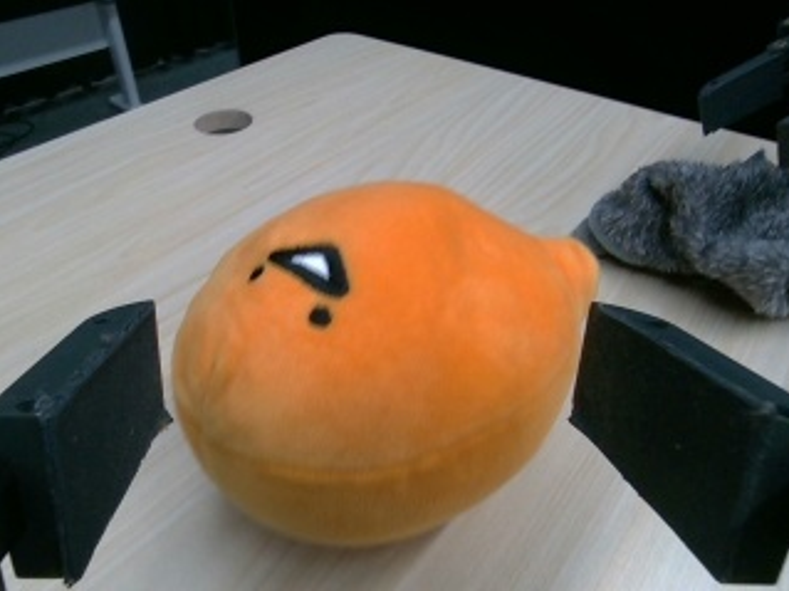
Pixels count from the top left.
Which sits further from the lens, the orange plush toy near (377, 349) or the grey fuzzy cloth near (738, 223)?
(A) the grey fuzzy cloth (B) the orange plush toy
A
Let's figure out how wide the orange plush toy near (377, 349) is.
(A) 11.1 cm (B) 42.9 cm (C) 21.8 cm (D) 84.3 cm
A
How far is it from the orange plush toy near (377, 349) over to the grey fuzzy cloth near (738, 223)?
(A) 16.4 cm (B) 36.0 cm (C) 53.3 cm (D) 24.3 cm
D
